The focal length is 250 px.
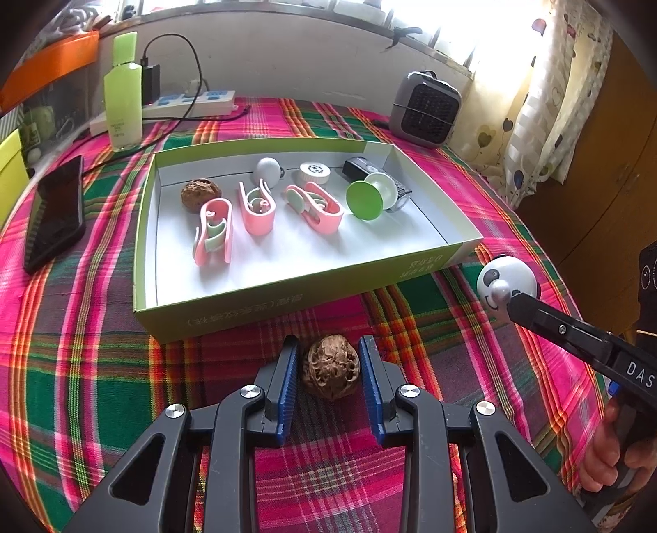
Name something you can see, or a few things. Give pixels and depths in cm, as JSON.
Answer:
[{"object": "green suction cup", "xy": [365, 201], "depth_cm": 19.0}, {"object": "walnut", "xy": [330, 371], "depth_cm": 10.3}, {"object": "white panda-face suction hook", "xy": [507, 282], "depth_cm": 12.9}, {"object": "plaid desk", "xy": [472, 180], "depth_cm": 36.4}]

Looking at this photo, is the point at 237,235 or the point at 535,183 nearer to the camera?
the point at 237,235

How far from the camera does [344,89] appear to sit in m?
0.474

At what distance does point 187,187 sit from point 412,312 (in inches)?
7.06

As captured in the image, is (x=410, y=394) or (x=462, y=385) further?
(x=462, y=385)

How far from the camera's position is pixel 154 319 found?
0.291 feet

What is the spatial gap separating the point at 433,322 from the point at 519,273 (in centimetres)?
6.8

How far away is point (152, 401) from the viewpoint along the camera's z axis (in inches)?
3.59

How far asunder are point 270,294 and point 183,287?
0.195ft

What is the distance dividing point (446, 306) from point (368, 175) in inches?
4.94

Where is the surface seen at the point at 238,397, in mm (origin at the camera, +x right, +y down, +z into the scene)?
(-30, 40, 74)

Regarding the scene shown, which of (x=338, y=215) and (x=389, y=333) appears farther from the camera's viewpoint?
(x=338, y=215)

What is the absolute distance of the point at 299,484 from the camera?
0.088 m

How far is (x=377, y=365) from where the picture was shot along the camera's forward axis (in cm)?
9.5

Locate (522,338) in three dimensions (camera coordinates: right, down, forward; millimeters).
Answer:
(175, 54, 174)

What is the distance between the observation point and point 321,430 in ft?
0.351

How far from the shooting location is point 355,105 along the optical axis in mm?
514

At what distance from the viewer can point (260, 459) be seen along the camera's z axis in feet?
0.300
